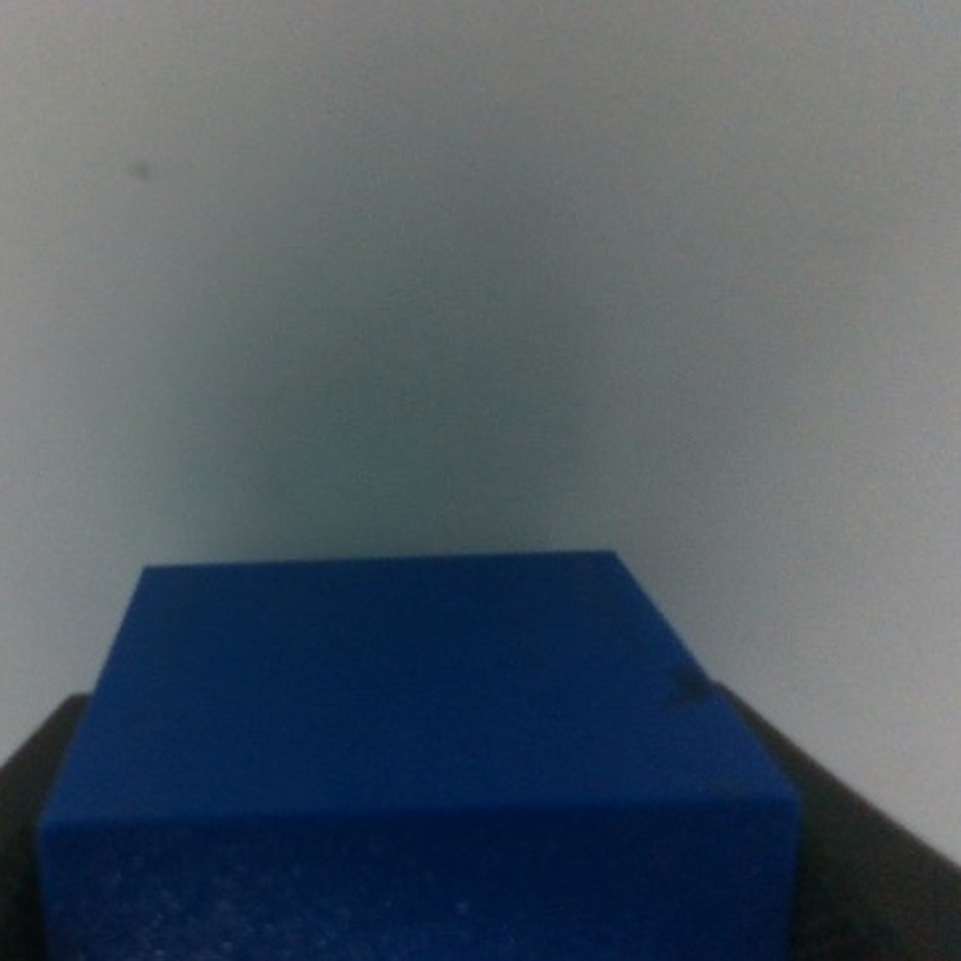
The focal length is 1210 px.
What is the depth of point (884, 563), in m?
0.144
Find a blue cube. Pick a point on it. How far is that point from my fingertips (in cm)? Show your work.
Where the fingertips would meet: at (389, 798), depth ~ 11.9 cm
Blue cube: at (418, 761), depth ~ 9.5 cm
Forward = object depth - fingertip depth = 9.5 - 11.9 = -2.4 cm
Right of the fingertips ~ 0.1 cm
Down from the fingertips ~ -0.9 cm
Distance = sqrt(forward**2 + right**2 + down**2) = sqrt((-2.4)**2 + 0.1**2 + (-0.9)**2) = 2.6 cm
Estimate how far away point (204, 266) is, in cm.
12.9
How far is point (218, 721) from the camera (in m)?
0.102
